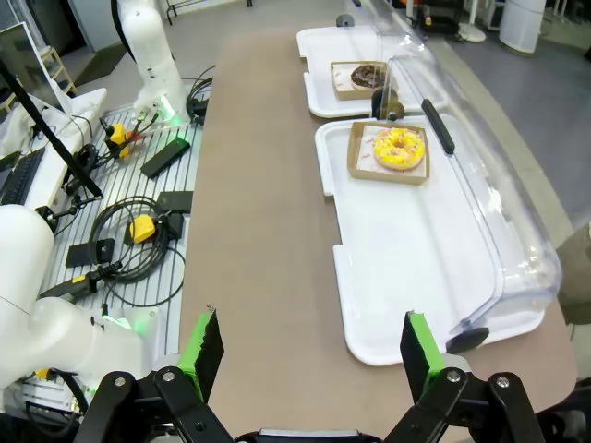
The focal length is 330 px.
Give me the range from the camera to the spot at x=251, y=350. 443mm
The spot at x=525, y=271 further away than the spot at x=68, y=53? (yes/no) no
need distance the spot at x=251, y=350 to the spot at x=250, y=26 3231mm
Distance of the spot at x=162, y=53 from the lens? 824mm
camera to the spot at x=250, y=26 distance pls 2829mm
